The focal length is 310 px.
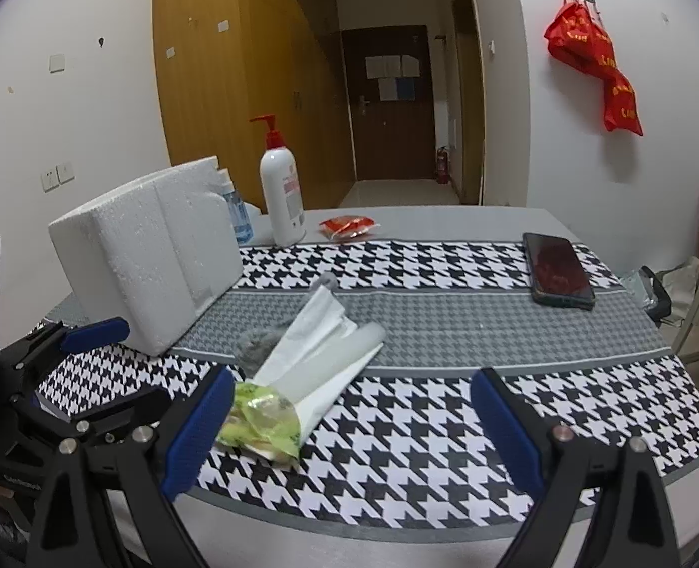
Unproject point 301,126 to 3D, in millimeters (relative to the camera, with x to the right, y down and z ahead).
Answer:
(-341, -1109, 1953)

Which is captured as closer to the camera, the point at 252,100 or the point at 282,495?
the point at 282,495

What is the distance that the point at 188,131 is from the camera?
1.364m

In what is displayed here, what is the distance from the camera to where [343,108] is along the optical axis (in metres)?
3.187

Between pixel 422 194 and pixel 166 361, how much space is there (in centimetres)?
325.5

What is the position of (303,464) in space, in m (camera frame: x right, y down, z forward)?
(-0.029, 0.115, 0.170)

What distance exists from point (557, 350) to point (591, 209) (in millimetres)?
1364

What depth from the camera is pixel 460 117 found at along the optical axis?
244.8 cm

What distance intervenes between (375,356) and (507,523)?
0.545 ft

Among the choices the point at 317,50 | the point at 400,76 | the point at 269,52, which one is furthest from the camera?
the point at 400,76

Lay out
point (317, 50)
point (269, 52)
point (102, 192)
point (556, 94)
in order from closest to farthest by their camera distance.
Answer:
point (556, 94)
point (102, 192)
point (269, 52)
point (317, 50)

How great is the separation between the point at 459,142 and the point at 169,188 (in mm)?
2995

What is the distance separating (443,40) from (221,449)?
3.952m

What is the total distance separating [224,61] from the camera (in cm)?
113.5

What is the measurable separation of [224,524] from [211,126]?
1.678m

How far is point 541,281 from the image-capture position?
0.286 metres

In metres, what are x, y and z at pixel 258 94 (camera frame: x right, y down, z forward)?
(-0.473, -0.982, 1.327)

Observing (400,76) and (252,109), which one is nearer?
(252,109)

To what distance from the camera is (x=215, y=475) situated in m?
0.162

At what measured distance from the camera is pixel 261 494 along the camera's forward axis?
151mm

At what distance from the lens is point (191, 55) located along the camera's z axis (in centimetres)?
111.4

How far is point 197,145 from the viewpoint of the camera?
1403mm
